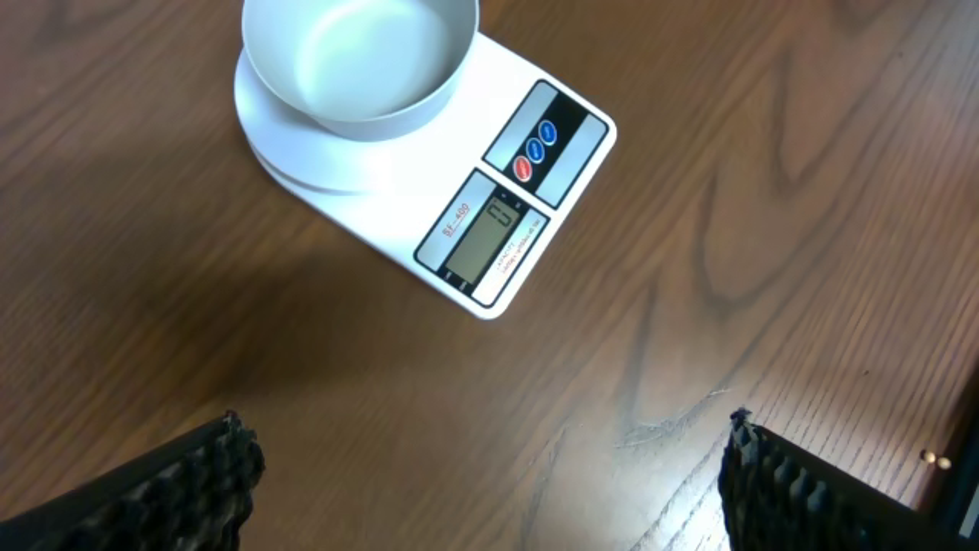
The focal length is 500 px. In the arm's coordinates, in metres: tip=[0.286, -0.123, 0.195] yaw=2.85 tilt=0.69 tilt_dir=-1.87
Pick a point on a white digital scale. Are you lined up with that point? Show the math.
White digital scale: at (456, 193)
Spot straight below the gripper: (488, 415)
Gap right in the picture ≈ -0.020 m
Gap up in the picture ≈ 0.128 m
Picture right, in the arm's axes = (cos(yaw), sin(yaw)) = (cos(2.85), sin(2.85)) = (-0.958, 0.287)
Picture up, in the arm's axes = (-sin(yaw), cos(yaw)) = (-0.287, -0.958)
Move = gap right × picture right + gap up × picture up = -0.020 × (-0.958, 0.287) + 0.128 × (-0.287, -0.958) = (-0.018, -0.128) m
Goal = tip + move = (0.286, -0.123) + (-0.018, -0.128) = (0.268, -0.251) m
Length of the move = √((-0.018)² + (-0.128)²) = 0.129 m
Lined up (within 0.02 m)? 0.129 ≥ 0.02, so no
